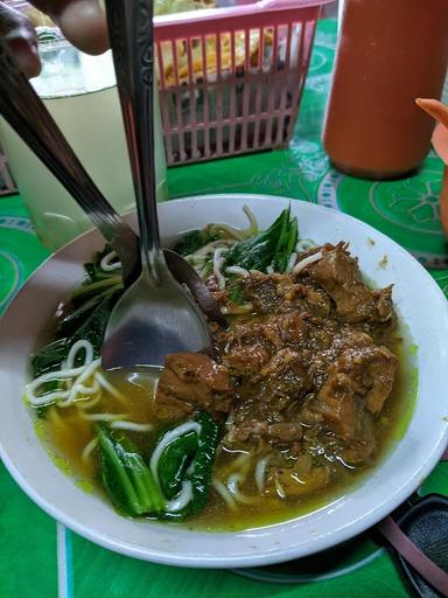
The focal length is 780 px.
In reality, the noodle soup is 15.4 centimeters wide.
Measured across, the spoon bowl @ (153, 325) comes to 4.5 centimeters.
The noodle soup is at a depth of 33.1 centimeters.
